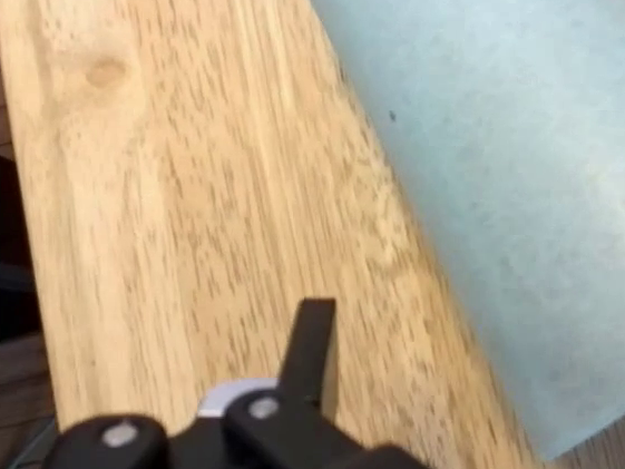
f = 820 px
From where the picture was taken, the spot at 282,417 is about 4.5 inches away.
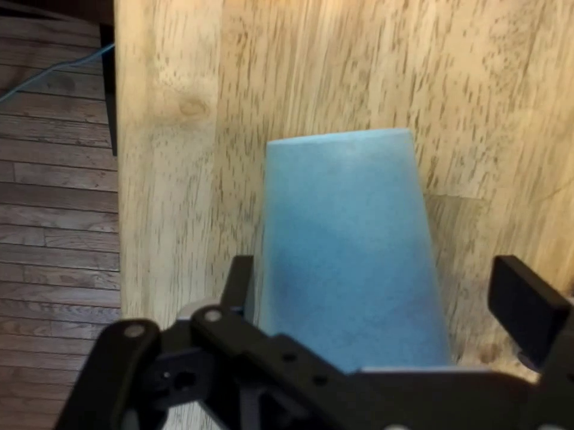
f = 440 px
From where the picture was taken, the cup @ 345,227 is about 6.9 inches away.
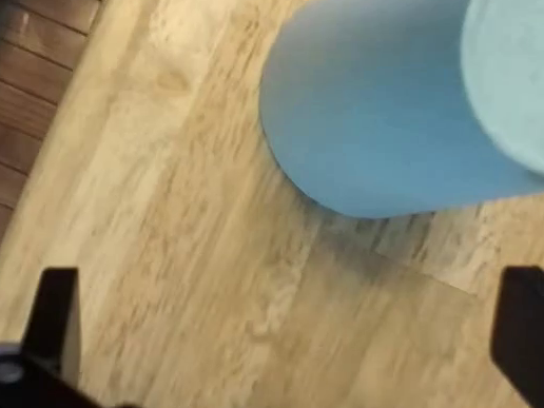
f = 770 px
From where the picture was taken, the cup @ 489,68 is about 6.4 inches away.
